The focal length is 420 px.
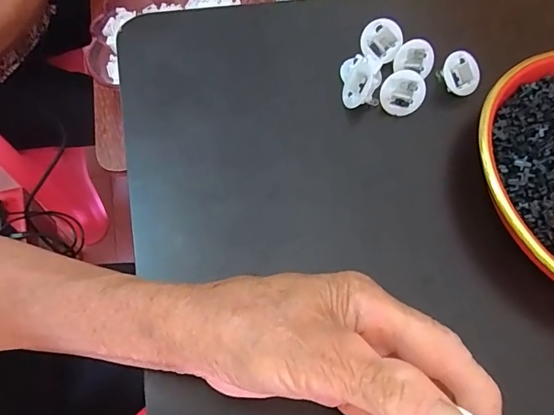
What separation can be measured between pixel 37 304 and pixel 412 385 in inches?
6.99

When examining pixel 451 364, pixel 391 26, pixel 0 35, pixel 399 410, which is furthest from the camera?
pixel 0 35

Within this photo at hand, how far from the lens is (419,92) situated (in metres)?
0.31

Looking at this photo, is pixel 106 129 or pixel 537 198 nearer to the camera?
pixel 537 198

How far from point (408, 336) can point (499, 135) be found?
181 mm

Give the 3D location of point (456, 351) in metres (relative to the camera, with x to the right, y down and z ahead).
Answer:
(0.074, 0.059, 0.174)

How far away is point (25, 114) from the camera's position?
709mm

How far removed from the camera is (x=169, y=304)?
7.12 inches

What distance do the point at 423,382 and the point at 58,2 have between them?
2.806 ft

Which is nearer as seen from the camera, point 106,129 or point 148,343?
point 148,343

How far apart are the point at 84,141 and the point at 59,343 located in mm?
612

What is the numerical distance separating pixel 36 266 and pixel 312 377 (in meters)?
0.16

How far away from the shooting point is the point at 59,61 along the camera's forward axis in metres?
0.88

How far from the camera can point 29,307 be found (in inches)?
8.27

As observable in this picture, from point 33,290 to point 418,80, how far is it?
11.00 inches

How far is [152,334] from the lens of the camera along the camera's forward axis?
18.2 centimetres

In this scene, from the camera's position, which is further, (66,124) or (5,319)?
(66,124)

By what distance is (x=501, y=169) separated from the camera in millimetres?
281

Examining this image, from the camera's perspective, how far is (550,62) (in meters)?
0.32

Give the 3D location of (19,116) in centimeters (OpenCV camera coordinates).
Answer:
(-43.1, -15.3, 70.4)

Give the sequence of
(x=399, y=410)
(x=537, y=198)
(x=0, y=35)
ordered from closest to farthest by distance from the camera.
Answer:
(x=399, y=410) < (x=537, y=198) < (x=0, y=35)

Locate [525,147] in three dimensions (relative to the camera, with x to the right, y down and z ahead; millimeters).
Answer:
(168, -41, 285)

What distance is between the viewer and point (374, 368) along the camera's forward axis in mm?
158
